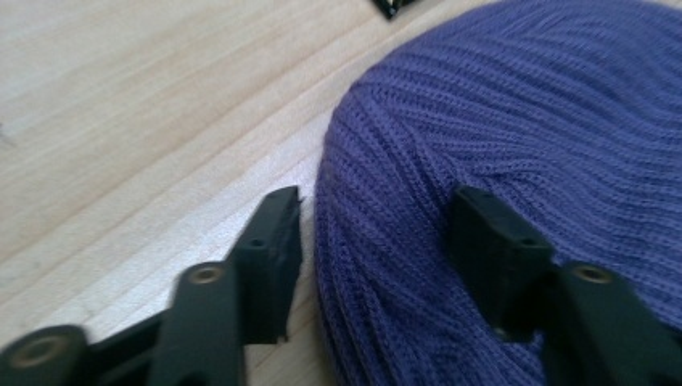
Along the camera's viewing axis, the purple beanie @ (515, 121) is 101 mm out.
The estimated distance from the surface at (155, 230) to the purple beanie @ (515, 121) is 118 mm.
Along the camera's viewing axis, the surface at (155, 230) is 115 mm out.
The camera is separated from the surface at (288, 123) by 128 mm.
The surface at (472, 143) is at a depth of 97 mm.
